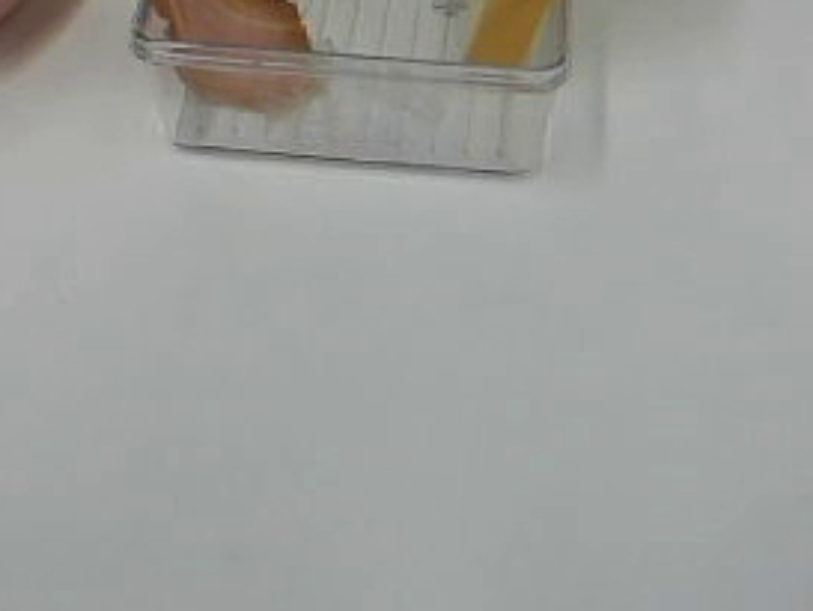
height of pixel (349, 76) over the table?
Approximately 1.5 in.
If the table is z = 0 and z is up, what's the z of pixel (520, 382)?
Approximately 0.0 in.
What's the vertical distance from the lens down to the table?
Approximately 13.7 in.
